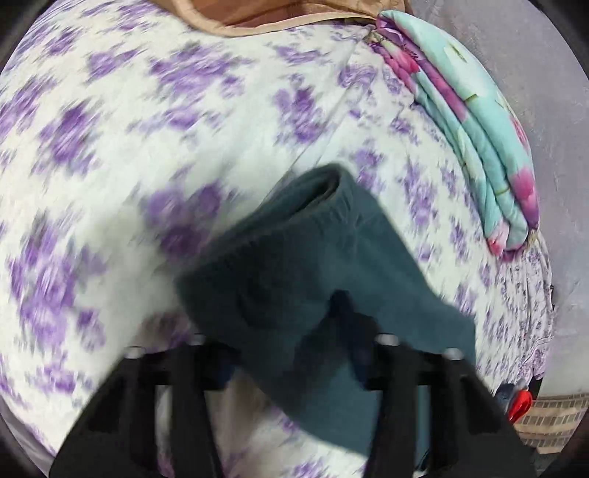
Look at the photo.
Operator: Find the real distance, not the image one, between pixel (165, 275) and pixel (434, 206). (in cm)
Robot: ~23 cm
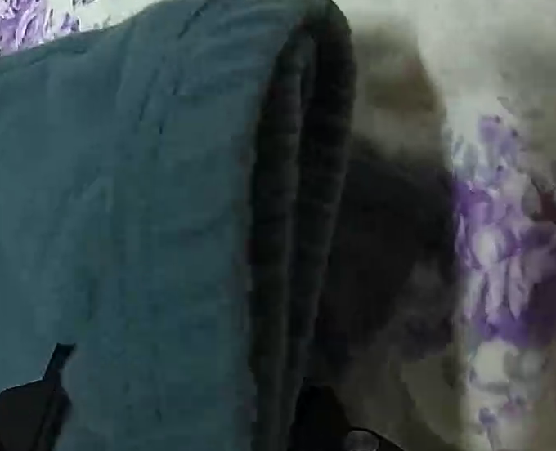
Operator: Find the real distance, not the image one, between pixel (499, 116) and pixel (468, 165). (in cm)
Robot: ~1 cm
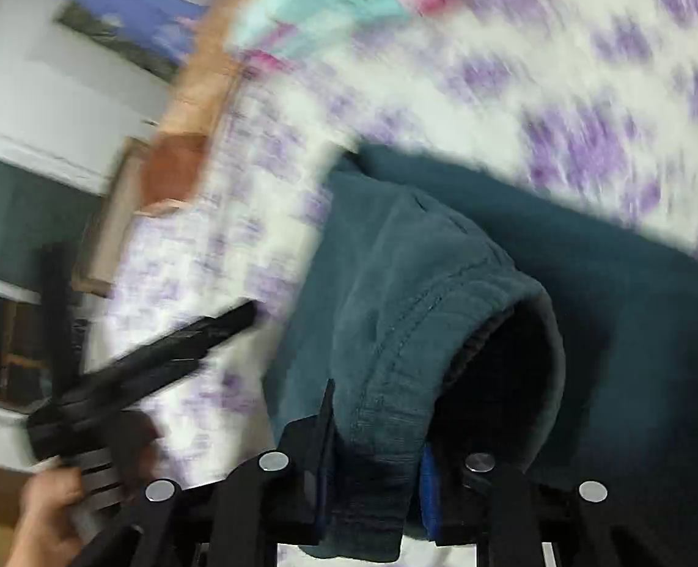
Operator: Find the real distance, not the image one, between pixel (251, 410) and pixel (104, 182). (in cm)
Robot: ~141 cm
